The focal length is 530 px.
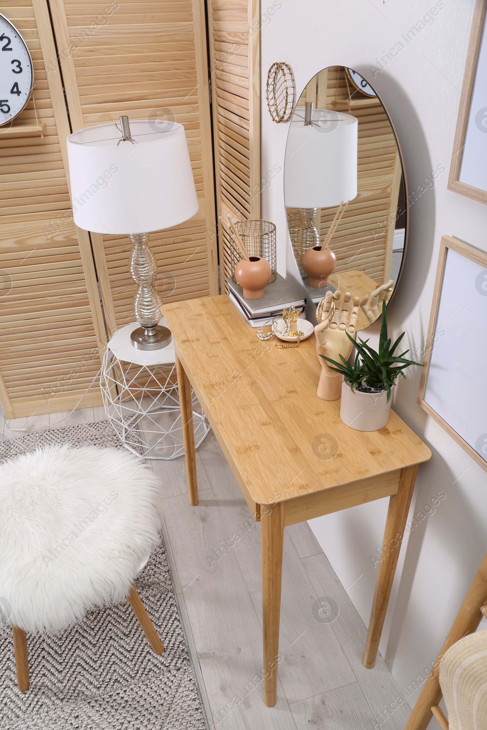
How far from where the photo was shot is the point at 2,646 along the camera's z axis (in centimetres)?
148

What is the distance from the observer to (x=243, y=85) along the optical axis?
65.3 inches

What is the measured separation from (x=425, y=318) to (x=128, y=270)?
1.42 m

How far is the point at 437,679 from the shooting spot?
899mm

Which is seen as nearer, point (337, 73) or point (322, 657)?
point (337, 73)

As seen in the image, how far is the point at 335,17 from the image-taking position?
112cm

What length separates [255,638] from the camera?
4.80 feet

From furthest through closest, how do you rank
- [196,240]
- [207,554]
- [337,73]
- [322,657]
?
[196,240], [207,554], [322,657], [337,73]

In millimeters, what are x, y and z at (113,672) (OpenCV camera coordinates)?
(-344, 813, 1404)

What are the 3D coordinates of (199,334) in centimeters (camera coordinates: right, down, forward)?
(-12, -8, 143)

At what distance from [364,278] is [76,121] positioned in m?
1.28

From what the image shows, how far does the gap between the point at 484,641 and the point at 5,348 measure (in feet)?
6.58

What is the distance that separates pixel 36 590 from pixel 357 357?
33.2 inches

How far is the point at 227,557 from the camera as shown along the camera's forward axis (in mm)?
1686

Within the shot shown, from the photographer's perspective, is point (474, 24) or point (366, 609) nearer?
point (474, 24)

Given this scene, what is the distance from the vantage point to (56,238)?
2008 mm

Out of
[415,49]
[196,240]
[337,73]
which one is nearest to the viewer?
[415,49]

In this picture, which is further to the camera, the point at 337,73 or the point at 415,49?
the point at 337,73

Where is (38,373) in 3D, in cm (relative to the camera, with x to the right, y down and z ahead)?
(-88, 4, 227)

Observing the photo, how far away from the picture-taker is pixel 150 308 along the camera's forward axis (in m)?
1.94

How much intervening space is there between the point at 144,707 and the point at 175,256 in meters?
1.54

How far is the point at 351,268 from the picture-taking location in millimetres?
1199

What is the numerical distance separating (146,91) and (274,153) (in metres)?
0.62
